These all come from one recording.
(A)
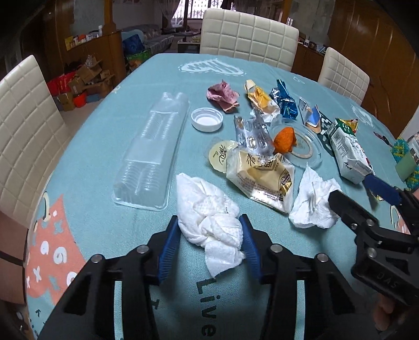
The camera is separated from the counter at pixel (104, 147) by 164 millimeters.
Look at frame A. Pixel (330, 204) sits 107 millimeters from the camera.
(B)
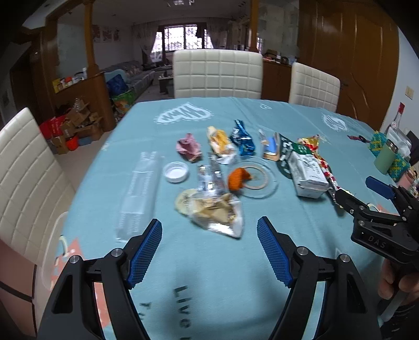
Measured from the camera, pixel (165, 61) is 4322 millimeters away.
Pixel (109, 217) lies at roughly 200 millimeters from the camera.
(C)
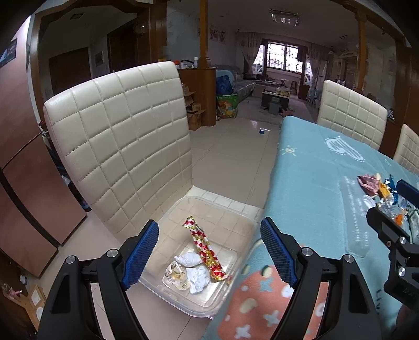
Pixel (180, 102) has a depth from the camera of 444 millimeters.
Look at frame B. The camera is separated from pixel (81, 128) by 1541 millimeters.
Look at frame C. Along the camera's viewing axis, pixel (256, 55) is 4161 millimeters out.
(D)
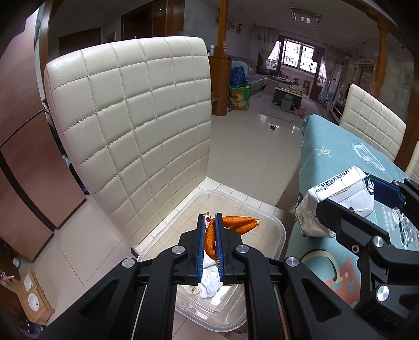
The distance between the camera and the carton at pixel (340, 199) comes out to 78 millimeters.
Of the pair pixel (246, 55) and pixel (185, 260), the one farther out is pixel (246, 55).
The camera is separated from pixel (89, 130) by 190 millimeters.
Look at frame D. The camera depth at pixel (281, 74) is 4309 millimeters.
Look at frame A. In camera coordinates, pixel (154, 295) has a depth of 91 millimeters.
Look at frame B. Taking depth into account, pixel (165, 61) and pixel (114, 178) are 5852 millimeters apart.
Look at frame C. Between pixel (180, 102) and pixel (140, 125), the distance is 156 millimeters.
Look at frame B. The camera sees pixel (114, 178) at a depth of 255 millimeters.
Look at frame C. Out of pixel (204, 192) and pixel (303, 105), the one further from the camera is pixel (303, 105).
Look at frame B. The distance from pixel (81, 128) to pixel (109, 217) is 2163 millimeters.
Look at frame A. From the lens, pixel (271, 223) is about 133 millimeters away.
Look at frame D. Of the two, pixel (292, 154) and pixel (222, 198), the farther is pixel (292, 154).
